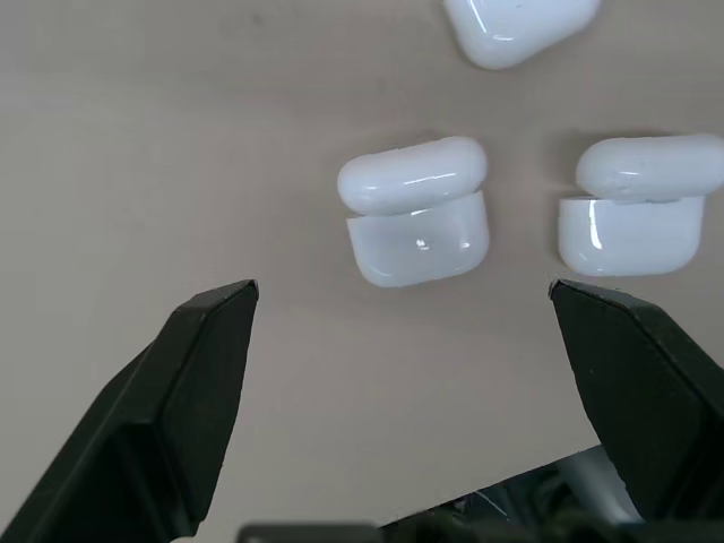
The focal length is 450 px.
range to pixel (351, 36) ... 152 mm
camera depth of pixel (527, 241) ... 173 mm
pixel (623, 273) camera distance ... 167 mm
